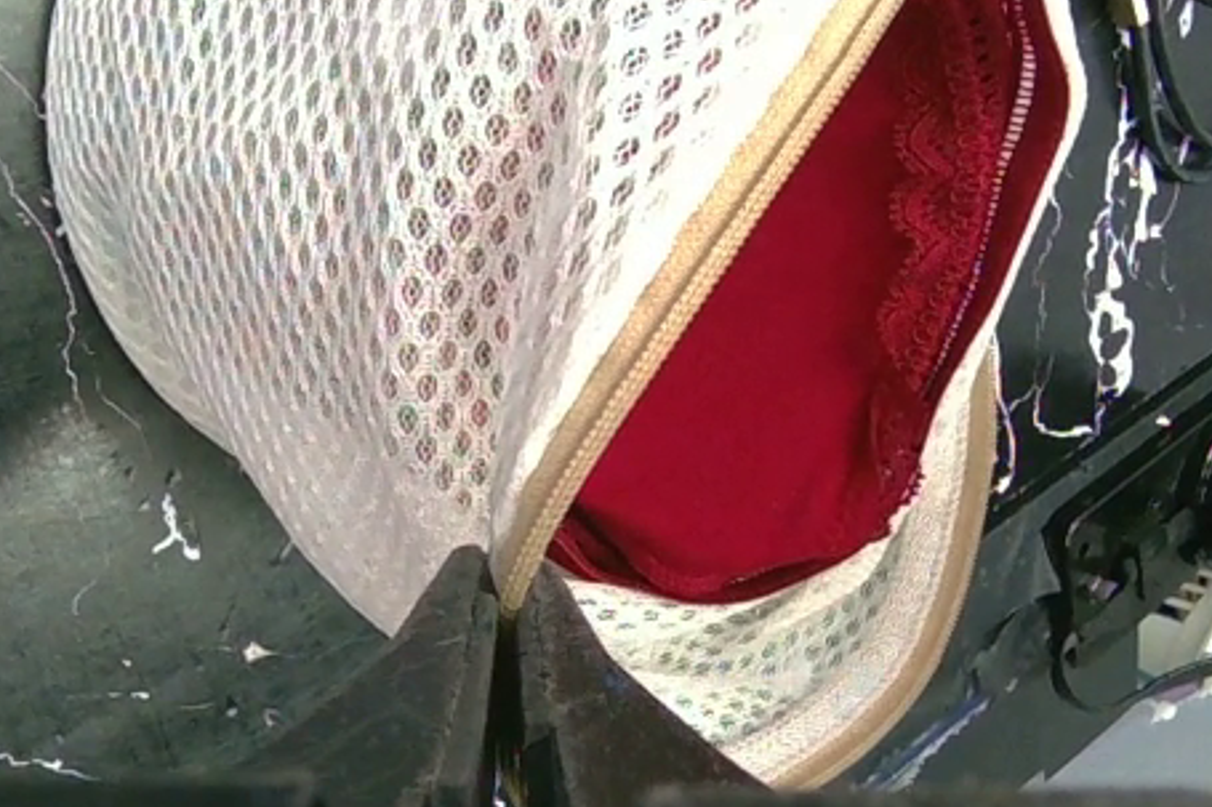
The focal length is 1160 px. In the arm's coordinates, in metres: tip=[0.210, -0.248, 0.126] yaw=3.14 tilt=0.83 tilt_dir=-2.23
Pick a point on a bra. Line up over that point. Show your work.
Bra: at (827, 371)
Spot straight below the gripper: (215, 410)
Offset right in the image ≈ 0.080 m
Offset up in the image ≈ 0.014 m
Image right, in the arm's axes = (cos(yaw), sin(yaw)) = (cos(3.14), sin(3.14)) = (-1.000, 0.002)
Image up, in the arm's axes = (-sin(yaw), cos(yaw)) = (-0.002, -1.000)
Move = offset right · image right + offset up · image up = 0.080 · (-1.000, 0.002) + 0.014 · (-0.002, -1.000) = (-0.080, -0.014) m
Goal = tip + move = (0.210, -0.248) + (-0.080, -0.014) = (0.130, -0.262) m
Distance to move = √((-0.080)² + (-0.014)²) = 0.081 m
Lined up to begin with (within 0.02 m)? 0.081 ≥ 0.02, so no
